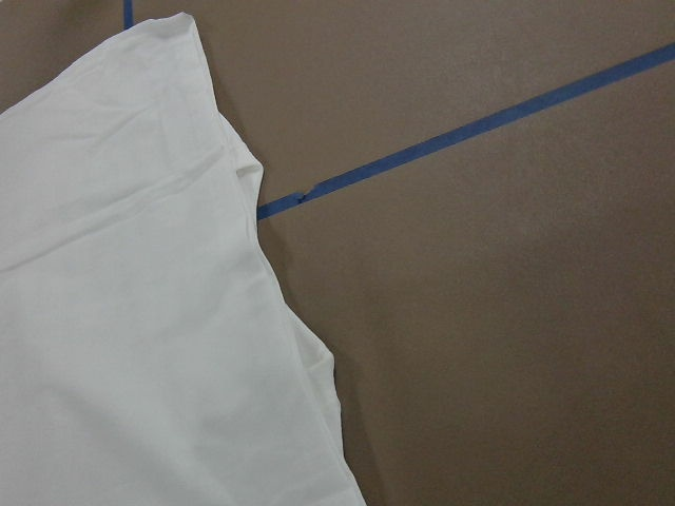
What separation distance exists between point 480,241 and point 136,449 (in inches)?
9.17

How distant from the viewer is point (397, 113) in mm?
319

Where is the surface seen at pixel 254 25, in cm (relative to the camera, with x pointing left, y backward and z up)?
(6.9, -39.7, 18.4)

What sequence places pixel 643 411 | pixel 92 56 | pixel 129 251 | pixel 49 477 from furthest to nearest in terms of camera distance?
pixel 92 56
pixel 129 251
pixel 49 477
pixel 643 411

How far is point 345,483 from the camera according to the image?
0.244 metres

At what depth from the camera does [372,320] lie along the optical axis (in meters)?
0.275

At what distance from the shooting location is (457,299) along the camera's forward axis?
26.3 centimetres

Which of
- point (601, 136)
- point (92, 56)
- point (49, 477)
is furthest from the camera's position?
point (92, 56)

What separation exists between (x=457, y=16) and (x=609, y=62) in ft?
0.339

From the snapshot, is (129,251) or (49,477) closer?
(49,477)

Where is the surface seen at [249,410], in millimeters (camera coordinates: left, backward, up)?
(51, -276, -90)

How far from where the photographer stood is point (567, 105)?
0.927ft

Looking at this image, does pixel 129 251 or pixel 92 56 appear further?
pixel 92 56

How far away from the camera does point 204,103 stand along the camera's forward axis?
38.1 centimetres

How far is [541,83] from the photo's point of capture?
29.3 centimetres

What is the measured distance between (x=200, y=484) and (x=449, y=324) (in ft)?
0.531

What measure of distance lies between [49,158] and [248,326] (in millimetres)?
266

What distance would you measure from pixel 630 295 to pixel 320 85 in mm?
238

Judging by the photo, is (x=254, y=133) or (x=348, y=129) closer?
(x=348, y=129)

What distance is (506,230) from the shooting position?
268mm

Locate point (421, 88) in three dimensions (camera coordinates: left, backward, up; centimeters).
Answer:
(-5.4, -32.0, 10.7)

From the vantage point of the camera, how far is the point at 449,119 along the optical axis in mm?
304

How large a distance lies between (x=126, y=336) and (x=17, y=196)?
19.7 cm
